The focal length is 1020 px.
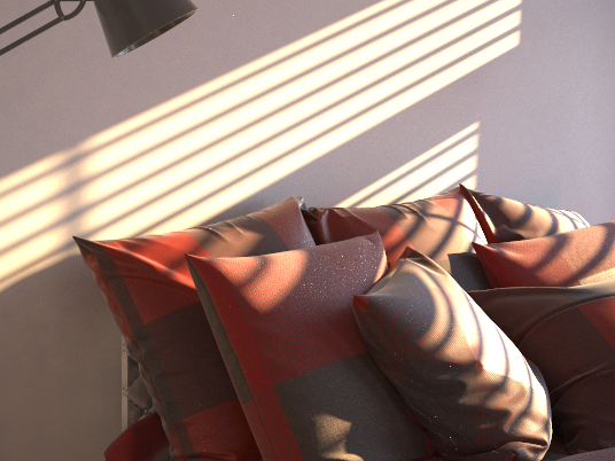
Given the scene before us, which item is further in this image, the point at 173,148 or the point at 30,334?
the point at 173,148

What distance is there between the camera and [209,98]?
2.81 meters

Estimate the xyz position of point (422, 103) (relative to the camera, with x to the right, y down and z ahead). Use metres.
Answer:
(0.37, -0.42, 3.38)

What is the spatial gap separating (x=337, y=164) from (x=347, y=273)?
28.5 inches

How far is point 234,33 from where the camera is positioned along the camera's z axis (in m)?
2.84

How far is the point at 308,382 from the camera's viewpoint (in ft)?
7.28

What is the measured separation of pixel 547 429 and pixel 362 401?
1.51 feet

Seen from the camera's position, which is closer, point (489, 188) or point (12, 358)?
point (12, 358)

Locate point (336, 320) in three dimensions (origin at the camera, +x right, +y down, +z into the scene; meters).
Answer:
(0.07, 0.21, 2.34)

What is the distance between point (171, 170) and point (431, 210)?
818 mm

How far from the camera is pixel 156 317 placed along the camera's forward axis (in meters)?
2.39

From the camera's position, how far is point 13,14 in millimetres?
2392

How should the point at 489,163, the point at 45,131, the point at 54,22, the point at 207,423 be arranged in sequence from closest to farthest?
the point at 54,22, the point at 207,423, the point at 45,131, the point at 489,163

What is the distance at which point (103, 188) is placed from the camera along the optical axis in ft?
8.60

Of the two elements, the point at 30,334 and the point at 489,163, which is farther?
the point at 489,163

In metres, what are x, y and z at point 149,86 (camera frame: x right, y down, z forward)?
(-0.42, -0.38, 2.67)

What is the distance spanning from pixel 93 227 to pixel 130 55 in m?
0.46

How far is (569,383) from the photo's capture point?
2583 mm

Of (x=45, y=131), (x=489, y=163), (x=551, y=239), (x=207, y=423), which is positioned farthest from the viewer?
(x=489, y=163)

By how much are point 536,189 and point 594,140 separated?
0.39 metres

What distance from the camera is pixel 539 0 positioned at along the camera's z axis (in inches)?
146

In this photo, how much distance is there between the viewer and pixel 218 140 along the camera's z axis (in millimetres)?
2849

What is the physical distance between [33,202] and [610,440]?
151cm
